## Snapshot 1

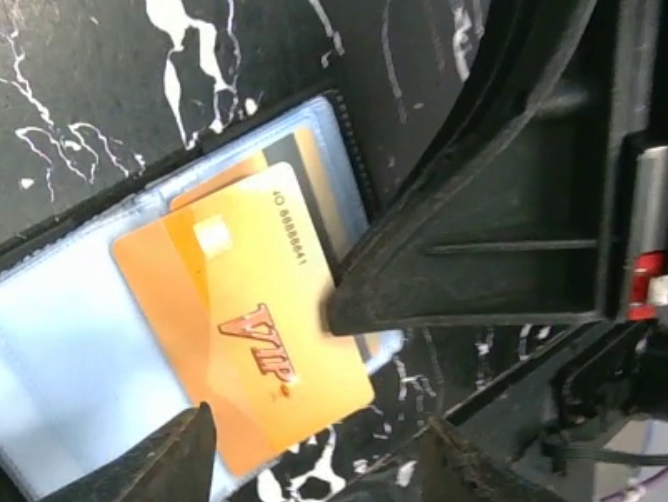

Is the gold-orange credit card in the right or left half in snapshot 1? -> left
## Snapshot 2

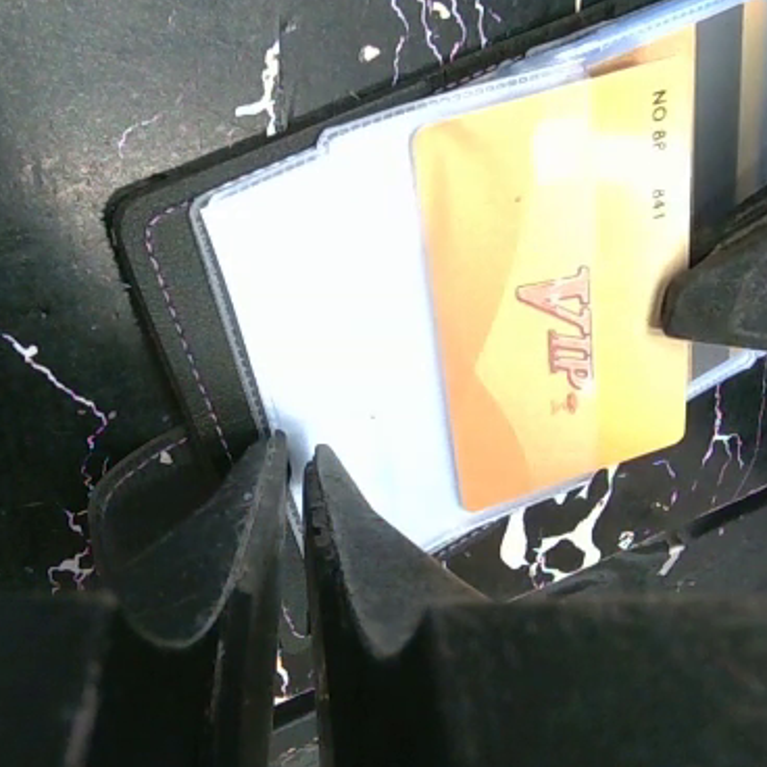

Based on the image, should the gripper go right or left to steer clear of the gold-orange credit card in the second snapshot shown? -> left
